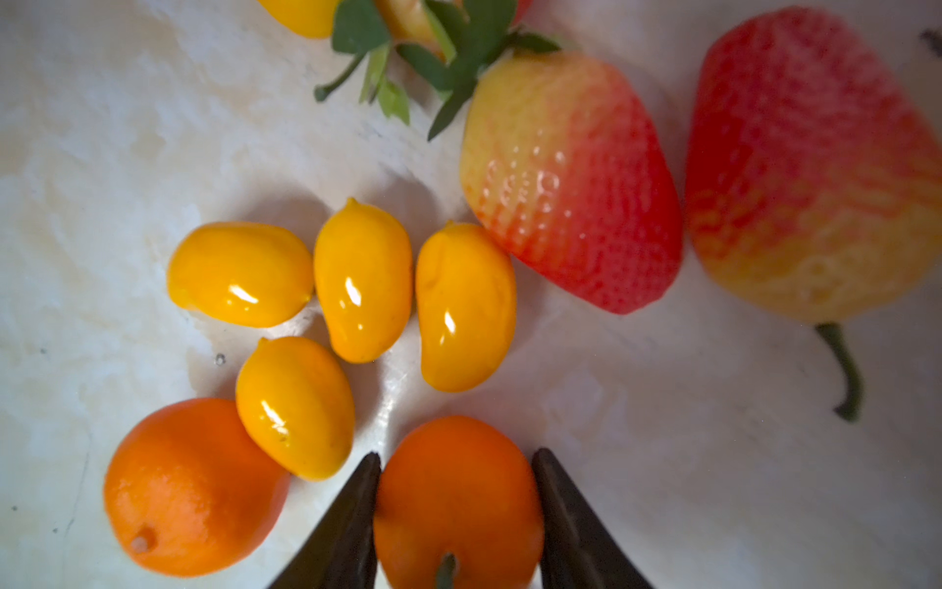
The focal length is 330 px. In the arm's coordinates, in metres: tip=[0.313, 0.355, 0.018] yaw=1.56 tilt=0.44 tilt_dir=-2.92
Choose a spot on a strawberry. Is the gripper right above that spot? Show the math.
Strawberry: at (567, 185)
Where the gripper would land: (462, 473)
Error right in the image: about 0.022 m
Error up in the image: about 0.070 m
Image right, in the arm's axes = (cos(yaw), sin(yaw)) = (cos(1.56), sin(1.56)) = (0.011, 1.000)
Image up, in the arm's axes = (-sin(yaw), cos(yaw)) = (-1.000, 0.011)
Move = error right * image right + error up * image up = 0.022 * (0.011, 1.000) + 0.070 * (-1.000, 0.011) = (-0.070, 0.023) m
Target = tip + move = (0.313, 0.355) + (-0.070, 0.023) = (0.243, 0.378) m
Distance to move = sqrt((-0.070)^2 + 0.023^2) = 0.074 m
Lined up (within 0.02 m)? 0.074 >= 0.02, so no
